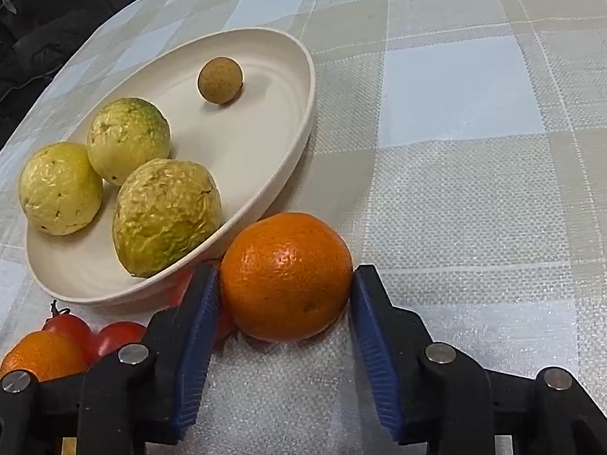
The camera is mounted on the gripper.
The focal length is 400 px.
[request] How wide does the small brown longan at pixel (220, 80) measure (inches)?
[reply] 1.1 inches
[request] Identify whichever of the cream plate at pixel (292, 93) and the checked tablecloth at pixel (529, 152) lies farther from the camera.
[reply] the cream plate
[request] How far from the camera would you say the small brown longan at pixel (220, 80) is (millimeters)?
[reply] 233 millimeters
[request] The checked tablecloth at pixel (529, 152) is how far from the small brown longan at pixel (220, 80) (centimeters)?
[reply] 17.1 centimeters
